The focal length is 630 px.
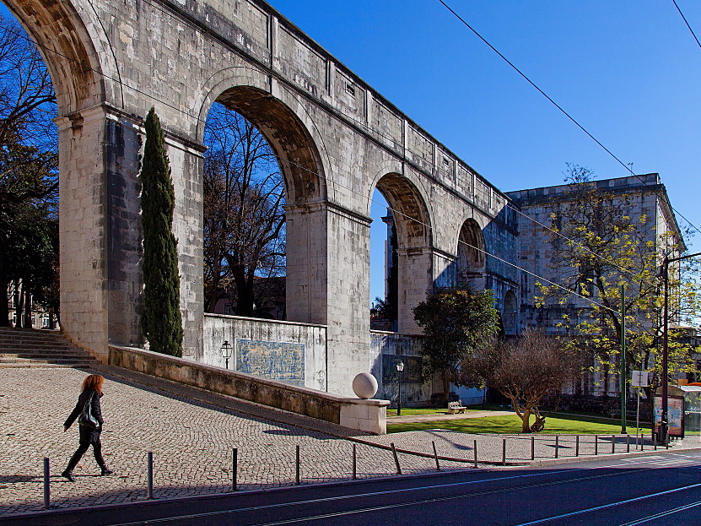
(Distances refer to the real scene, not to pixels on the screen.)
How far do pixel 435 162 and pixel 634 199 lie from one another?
21230 mm

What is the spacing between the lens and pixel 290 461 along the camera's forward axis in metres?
10.4

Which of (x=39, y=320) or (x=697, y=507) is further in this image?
(x=39, y=320)

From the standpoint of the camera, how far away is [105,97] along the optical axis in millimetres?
16238

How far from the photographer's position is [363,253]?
2750 centimetres

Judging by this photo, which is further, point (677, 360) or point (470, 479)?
point (677, 360)

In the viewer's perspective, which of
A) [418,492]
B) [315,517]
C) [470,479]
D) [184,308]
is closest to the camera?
[315,517]

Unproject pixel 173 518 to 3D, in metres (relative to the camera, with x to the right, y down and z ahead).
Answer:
(-1.90, 2.74, 6.76)

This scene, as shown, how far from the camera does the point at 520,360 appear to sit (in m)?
22.3

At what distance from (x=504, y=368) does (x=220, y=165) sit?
1884cm

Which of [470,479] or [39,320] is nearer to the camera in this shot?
[470,479]

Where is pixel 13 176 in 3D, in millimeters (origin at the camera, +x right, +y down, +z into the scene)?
(-14302, -3683, 26660)

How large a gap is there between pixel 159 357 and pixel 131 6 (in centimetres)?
962

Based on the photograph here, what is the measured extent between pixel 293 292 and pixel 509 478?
1501 cm

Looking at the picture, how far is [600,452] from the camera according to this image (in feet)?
59.1

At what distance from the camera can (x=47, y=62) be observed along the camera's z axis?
16.7m

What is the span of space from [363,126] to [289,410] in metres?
16.9

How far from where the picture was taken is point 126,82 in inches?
666

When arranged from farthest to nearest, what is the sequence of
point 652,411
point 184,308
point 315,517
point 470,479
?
point 652,411 → point 184,308 → point 470,479 → point 315,517

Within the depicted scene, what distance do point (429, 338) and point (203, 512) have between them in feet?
80.4

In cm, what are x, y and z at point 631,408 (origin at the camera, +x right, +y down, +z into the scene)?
(1590, 821, 3609)

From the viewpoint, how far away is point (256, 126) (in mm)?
24300

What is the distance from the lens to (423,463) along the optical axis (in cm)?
1232
